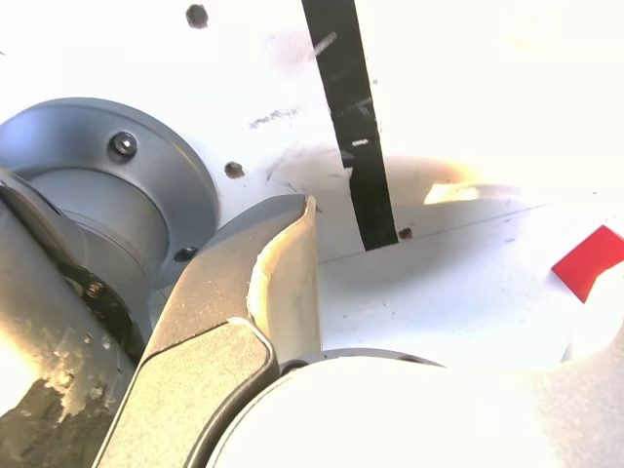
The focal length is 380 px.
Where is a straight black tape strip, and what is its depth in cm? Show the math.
Location: (356, 155)
Edges: (333, 125), (375, 115)
Size in the image = sqrt((375 - 333)^2 + (125 - 115)^2) = 43 px
Physical size ≈ 2.0 cm
Distance from the camera = focal length * physical size / size in the image = 380 * 2.0 / 43 = 17.7 cm
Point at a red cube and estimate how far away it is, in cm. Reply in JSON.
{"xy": [591, 262], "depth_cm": 23.1}
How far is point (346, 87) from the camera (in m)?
0.171
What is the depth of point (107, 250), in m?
0.139
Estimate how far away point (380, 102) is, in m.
0.177
